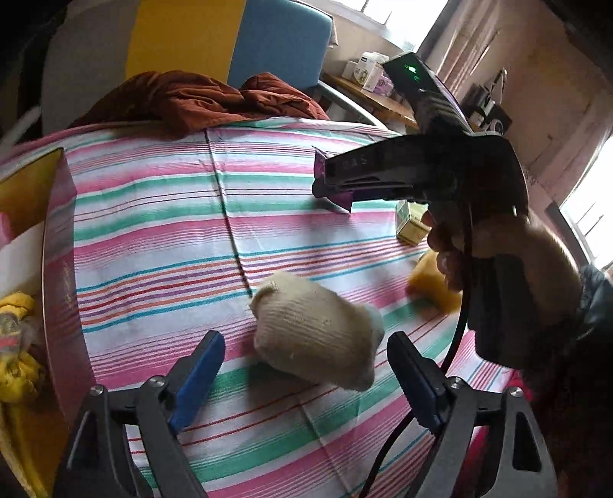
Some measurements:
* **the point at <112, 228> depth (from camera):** 0.143 m.
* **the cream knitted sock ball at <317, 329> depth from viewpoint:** 0.105 m.
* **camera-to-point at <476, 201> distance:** 0.087 m.
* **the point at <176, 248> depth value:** 0.155 m.
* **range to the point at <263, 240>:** 0.188 m.
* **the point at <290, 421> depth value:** 0.116 m.
